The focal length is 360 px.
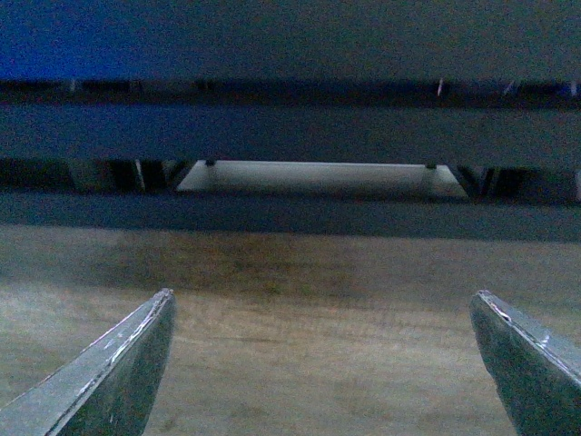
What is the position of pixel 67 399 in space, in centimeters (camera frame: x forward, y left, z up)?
(6.1, 3.8, -3.0)

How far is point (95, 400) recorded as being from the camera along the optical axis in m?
0.066

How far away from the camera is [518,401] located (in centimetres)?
8.2

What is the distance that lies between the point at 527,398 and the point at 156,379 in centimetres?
8.6

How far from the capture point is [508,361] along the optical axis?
0.084m

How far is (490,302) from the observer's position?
9.2cm

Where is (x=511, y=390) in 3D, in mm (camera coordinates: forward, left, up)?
(84, -52, -39)

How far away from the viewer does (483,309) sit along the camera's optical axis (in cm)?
9.4

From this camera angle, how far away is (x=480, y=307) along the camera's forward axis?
9.6cm

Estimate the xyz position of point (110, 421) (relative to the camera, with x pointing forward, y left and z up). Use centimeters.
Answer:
(7.1, 3.6, -3.9)

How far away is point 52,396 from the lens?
0.203 feet

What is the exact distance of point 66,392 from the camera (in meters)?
0.063

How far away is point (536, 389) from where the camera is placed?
7.7 centimetres

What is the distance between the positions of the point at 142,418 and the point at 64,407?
0.027 meters
